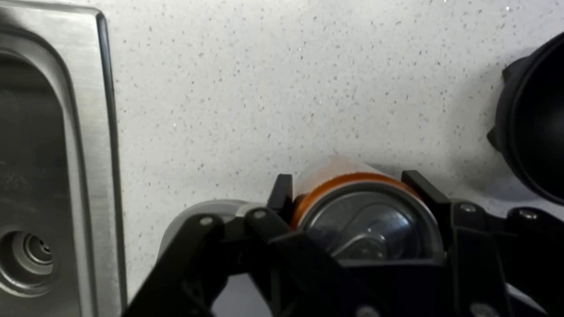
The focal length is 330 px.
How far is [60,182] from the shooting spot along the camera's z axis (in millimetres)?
392

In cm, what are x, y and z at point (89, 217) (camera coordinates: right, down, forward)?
(-17.5, 5.4, 30.2)

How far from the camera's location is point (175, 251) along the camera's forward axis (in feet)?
0.334

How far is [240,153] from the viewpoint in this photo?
282 mm

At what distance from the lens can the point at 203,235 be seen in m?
0.109

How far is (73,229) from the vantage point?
1.007 feet

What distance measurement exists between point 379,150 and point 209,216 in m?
0.190

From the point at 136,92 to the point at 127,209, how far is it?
0.348ft

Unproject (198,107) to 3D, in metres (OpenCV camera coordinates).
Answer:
(-0.070, -0.043, 0.278)

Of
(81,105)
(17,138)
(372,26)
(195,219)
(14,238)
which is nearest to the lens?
(195,219)

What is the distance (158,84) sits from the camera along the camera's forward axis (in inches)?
10.86

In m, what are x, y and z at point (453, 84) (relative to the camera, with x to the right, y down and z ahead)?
(0.137, -0.059, 0.260)

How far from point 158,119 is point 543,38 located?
1.022ft

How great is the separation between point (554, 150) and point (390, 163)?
11.6cm

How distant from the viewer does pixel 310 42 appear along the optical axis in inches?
10.24

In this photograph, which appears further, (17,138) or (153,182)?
(17,138)

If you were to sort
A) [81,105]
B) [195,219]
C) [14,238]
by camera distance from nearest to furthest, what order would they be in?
[195,219]
[81,105]
[14,238]

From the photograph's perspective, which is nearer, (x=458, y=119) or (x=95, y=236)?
(x=458, y=119)

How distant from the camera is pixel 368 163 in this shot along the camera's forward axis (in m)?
0.278

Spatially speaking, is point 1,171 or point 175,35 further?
point 1,171

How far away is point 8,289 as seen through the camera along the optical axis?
1.512 ft

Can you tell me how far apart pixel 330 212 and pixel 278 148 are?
15.8 centimetres
